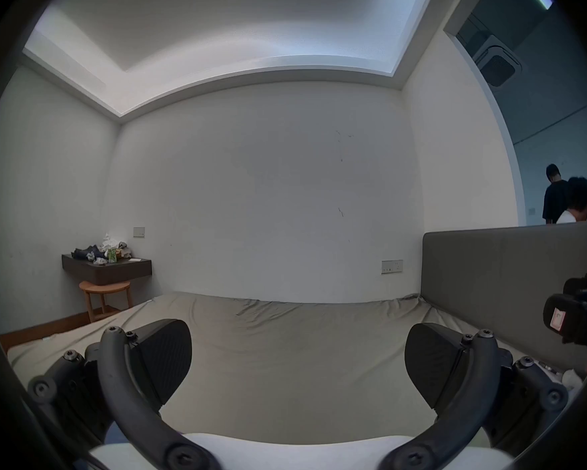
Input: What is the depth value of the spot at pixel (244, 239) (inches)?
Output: 52.6 inches.
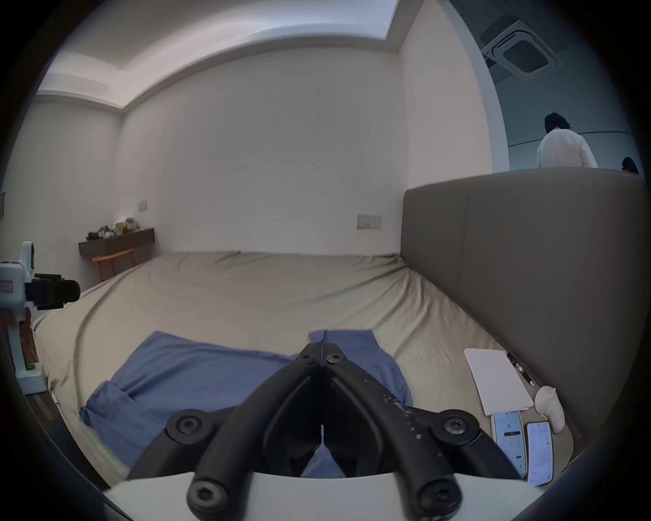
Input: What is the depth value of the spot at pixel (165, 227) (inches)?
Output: 54.3 inches.
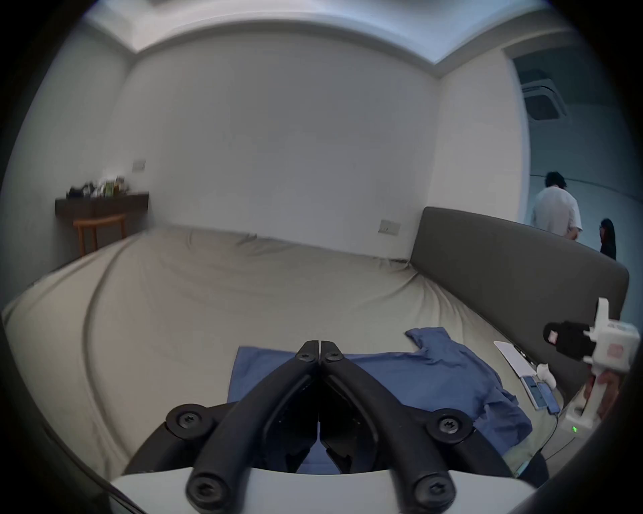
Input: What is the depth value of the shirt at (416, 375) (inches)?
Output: 14.6 inches.
